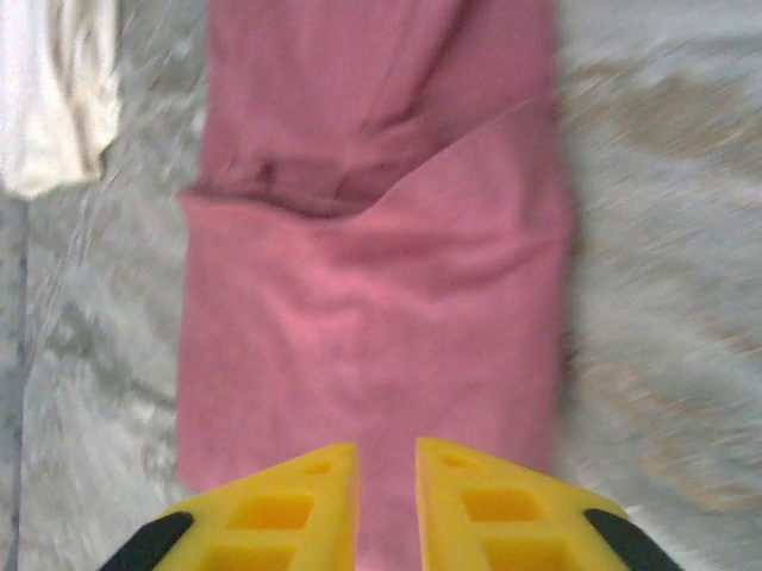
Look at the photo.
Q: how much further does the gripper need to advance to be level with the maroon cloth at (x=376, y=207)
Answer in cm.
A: 13.2
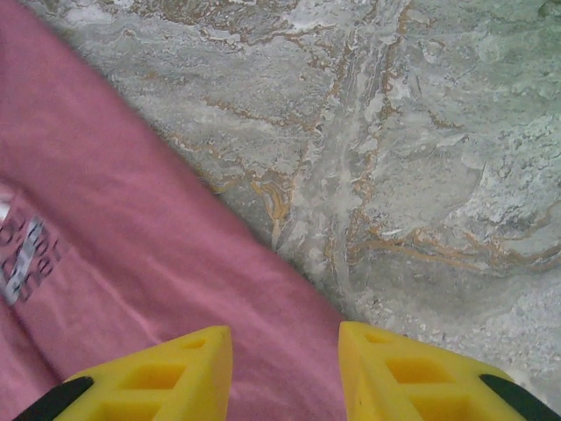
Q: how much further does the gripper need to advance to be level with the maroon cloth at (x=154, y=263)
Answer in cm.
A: 10.8
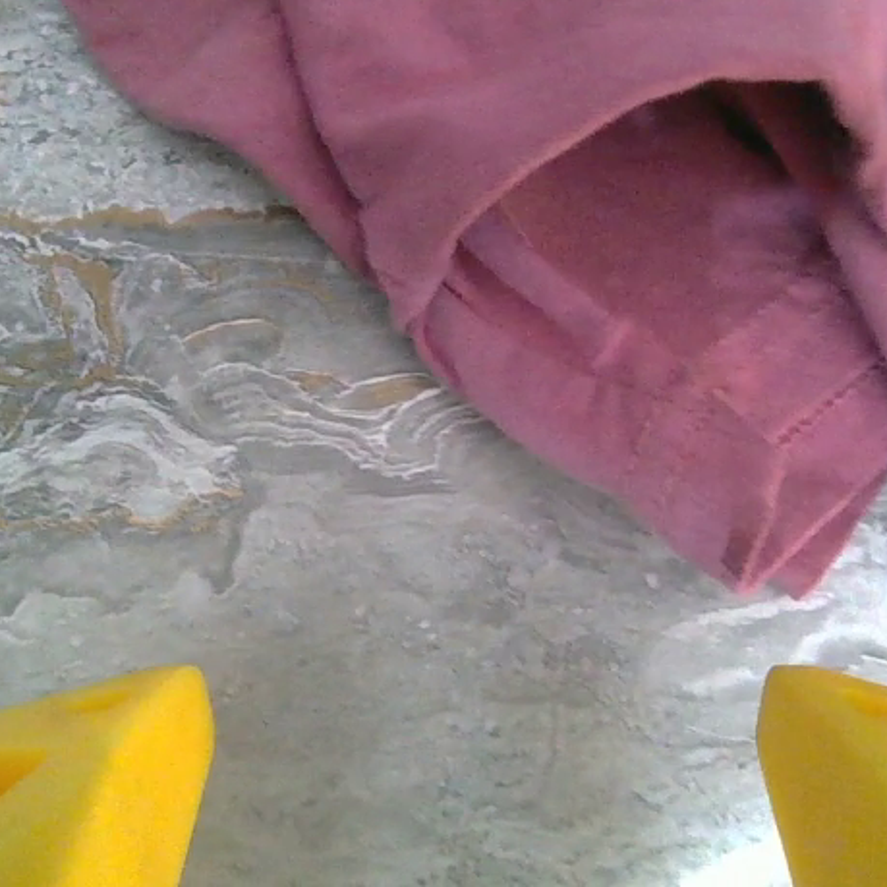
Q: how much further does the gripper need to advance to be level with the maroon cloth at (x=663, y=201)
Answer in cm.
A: 7.4
